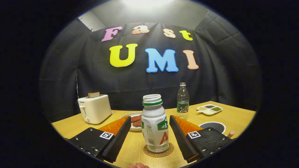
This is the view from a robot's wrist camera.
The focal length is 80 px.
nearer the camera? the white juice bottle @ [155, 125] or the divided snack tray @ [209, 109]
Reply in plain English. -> When the white juice bottle @ [155, 125] and the divided snack tray @ [209, 109] are compared by distance to the camera, the closer is the white juice bottle.
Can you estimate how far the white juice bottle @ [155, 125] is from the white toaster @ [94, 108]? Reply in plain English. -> Measured in 3D, the distance from the white toaster @ [94, 108] to the white juice bottle @ [155, 125] is 32.5 cm.
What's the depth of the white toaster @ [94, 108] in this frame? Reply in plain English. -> In camera coordinates, the white toaster @ [94, 108] has a depth of 27.3 cm.
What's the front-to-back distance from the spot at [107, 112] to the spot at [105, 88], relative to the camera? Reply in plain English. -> How much farther the spot at [105, 88] is than the spot at [107, 112] from the camera: 24.6 cm.
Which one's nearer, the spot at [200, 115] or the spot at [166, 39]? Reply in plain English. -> Checking the spot at [200, 115] against the spot at [166, 39], the one with less depth is the spot at [200, 115].
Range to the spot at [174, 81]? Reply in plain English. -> From the lens, the spot at [174, 81] is about 71.7 cm away.
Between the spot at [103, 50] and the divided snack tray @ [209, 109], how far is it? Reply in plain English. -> The divided snack tray @ [209, 109] and the spot at [103, 50] are 113.3 cm apart.
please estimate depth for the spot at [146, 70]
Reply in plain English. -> The camera is separated from the spot at [146, 70] by 69.0 cm.
